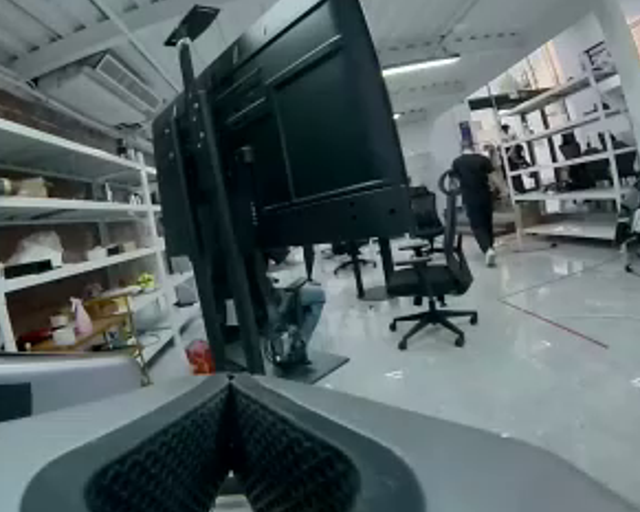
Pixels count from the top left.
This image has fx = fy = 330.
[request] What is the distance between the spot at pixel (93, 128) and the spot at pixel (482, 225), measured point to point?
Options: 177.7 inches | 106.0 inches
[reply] 177.7 inches
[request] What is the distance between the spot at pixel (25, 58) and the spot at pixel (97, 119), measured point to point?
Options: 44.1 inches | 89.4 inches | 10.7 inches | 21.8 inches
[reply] 44.1 inches
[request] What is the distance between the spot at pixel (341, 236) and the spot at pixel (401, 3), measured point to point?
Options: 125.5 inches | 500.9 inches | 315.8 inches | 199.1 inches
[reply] 125.5 inches
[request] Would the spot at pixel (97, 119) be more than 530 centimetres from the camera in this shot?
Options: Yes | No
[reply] No
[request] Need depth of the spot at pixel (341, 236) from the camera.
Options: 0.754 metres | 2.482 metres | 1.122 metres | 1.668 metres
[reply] 0.754 metres
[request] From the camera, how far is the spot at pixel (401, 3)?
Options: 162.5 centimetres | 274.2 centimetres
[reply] 274.2 centimetres
